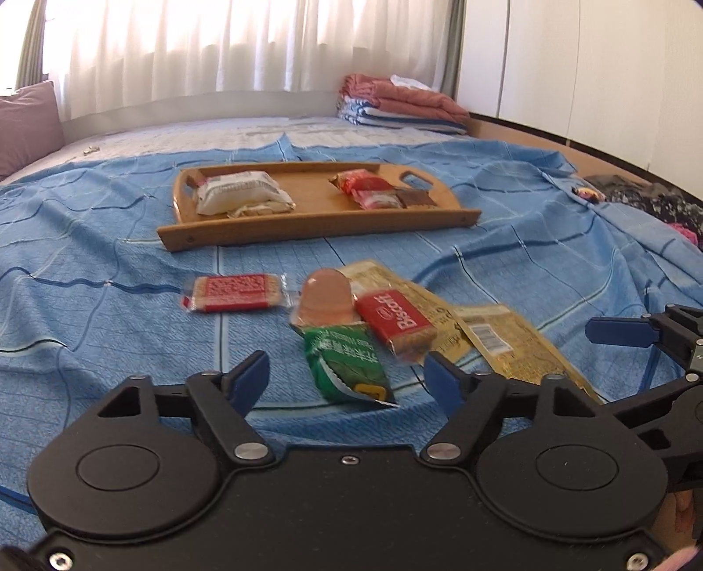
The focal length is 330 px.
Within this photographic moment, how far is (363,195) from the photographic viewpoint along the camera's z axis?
0.374 metres

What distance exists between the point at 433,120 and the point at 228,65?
1018 mm

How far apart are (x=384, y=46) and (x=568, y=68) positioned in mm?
1014

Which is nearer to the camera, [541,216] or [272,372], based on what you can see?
[272,372]

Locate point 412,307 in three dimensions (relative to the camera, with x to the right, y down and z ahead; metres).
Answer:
(0.042, 0.021, 0.219)

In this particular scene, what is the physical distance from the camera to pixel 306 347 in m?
0.170

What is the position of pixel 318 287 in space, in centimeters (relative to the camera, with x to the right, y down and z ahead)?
(-2.0, 0.7, 20.4)

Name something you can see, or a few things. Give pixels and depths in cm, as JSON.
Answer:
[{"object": "red Biscoff pack", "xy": [396, 323], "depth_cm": 20.3}, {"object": "white packet", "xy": [240, 191], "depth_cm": 34.3}, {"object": "wooden tray", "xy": [317, 226], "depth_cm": 32.2}, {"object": "pink jelly cup", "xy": [327, 296], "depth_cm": 20.6}, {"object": "red cracker pack", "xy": [233, 292], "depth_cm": 22.2}]

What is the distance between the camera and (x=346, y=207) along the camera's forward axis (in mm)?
404

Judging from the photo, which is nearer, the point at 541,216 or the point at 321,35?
the point at 541,216

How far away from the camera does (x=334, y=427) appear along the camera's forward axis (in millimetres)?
142

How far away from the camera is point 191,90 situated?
127.1 centimetres

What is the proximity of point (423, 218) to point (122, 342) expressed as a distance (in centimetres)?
32.2

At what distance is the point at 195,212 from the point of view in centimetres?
32.2

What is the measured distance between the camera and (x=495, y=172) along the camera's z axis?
0.647 m

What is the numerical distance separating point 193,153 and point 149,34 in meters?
1.130

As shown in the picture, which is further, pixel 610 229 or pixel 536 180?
pixel 536 180

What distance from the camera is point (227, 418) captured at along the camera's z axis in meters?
0.072
